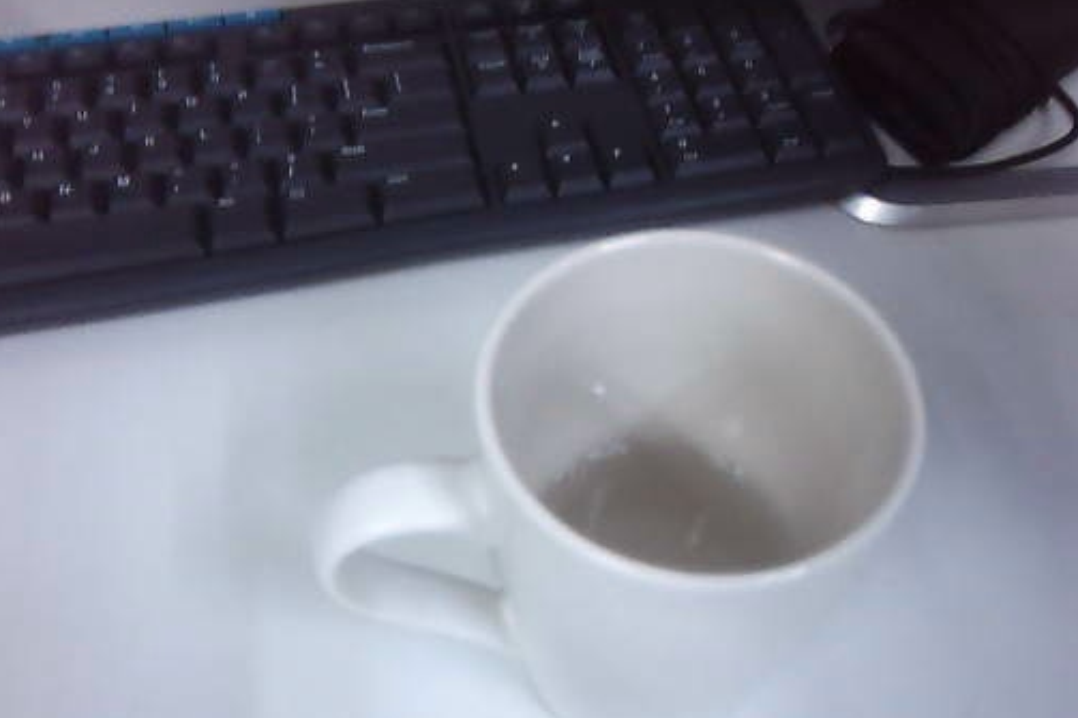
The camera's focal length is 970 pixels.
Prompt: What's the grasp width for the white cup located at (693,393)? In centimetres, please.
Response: About 7.9 centimetres.

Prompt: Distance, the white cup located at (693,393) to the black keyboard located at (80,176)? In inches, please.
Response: They're about 9.6 inches apart.

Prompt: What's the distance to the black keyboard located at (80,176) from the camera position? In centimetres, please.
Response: Its depth is about 34.2 centimetres.

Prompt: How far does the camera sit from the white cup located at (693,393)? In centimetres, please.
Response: 23.8 centimetres from the camera.

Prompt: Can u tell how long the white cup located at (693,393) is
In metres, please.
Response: I make the white cup located at (693,393) about 0.114 metres.

